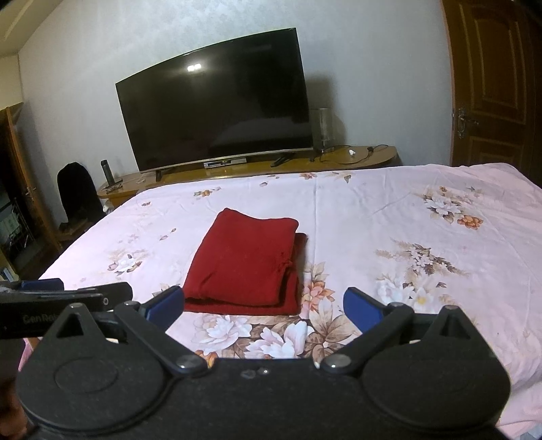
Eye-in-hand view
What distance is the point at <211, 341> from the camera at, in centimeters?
38.5
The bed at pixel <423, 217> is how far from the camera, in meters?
0.577
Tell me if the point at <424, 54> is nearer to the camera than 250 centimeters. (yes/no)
yes
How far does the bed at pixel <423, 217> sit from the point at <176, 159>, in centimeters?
138.4
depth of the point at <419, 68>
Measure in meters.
1.082
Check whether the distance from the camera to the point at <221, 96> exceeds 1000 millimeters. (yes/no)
yes
